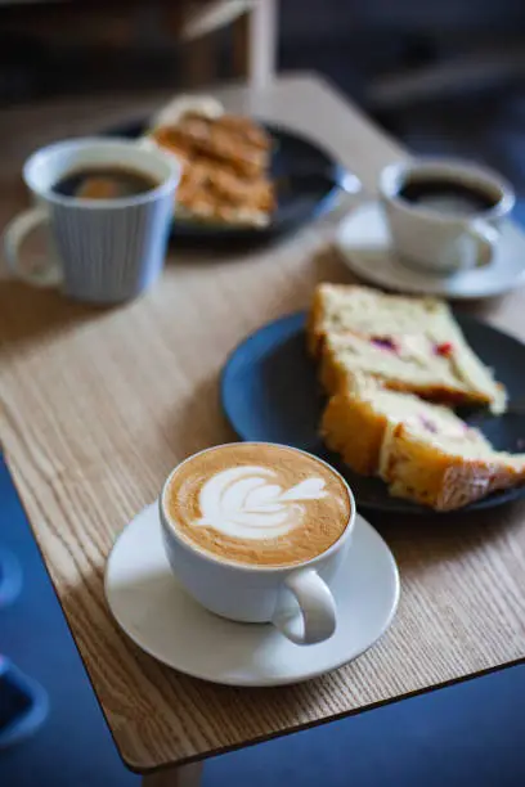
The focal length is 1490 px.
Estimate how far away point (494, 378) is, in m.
0.937
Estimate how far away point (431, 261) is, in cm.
105.7
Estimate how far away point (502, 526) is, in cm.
83.7
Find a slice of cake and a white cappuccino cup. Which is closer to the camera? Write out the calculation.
Slice of cake: at (398, 346), depth ≈ 93.9 cm
White cappuccino cup: at (237, 524), depth ≈ 72.8 cm
Comparison: 72.8 < 93.9
Answer: white cappuccino cup
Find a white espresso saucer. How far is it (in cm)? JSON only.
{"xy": [234, 641], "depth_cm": 73.7}
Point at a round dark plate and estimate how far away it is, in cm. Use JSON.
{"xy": [290, 176], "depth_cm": 119.4}
